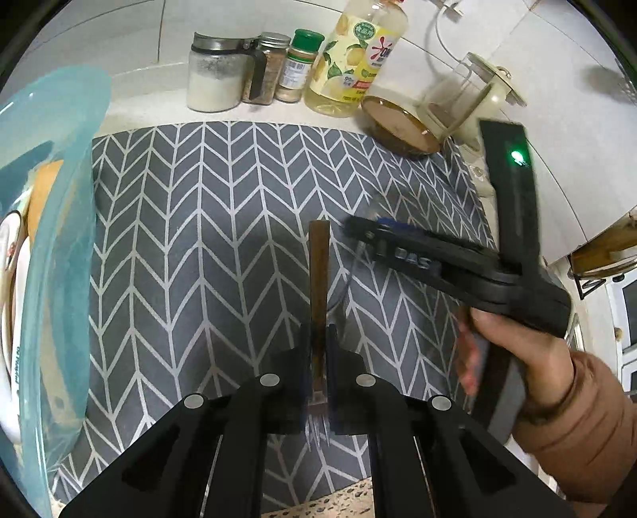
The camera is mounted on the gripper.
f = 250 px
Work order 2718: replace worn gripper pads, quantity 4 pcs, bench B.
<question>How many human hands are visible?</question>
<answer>Just one</answer>
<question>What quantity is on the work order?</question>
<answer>4 pcs</answer>
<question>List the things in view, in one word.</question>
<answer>Kitchenware</answer>
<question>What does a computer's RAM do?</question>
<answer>It temporarily holds the data and programs the computer is currently using.</answer>
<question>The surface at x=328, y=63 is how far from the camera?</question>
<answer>Depth: 23.1 centimeters.</answer>
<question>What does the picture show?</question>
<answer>A black gripper holds a wooden-handled fork over a grey patterned mat on a counter, while a person's hand holds another black gripper device.</answer>
